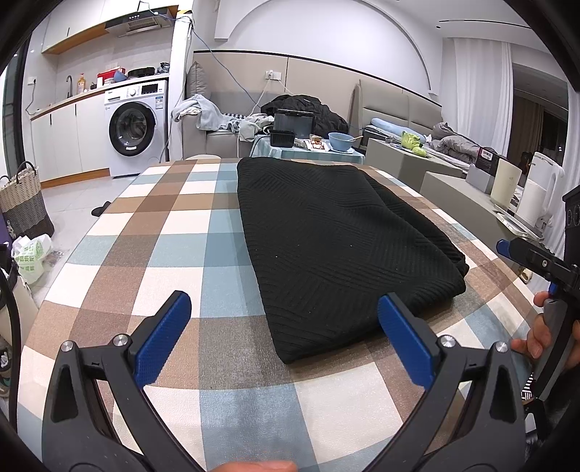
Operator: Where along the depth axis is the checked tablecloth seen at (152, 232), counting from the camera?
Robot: I'd say 29.8 centimetres.
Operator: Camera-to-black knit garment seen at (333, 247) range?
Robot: Close to 29.2 centimetres.
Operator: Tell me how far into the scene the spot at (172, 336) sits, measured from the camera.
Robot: Around 8.1 centimetres.
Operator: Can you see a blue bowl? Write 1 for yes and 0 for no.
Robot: 1
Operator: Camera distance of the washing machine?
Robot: The washing machine sits about 187.0 centimetres away.
